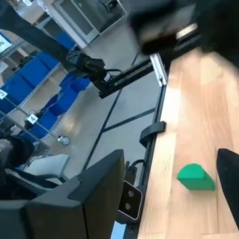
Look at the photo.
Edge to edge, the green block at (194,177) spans 4.0 cm.
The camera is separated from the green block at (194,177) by 25.2 cm.
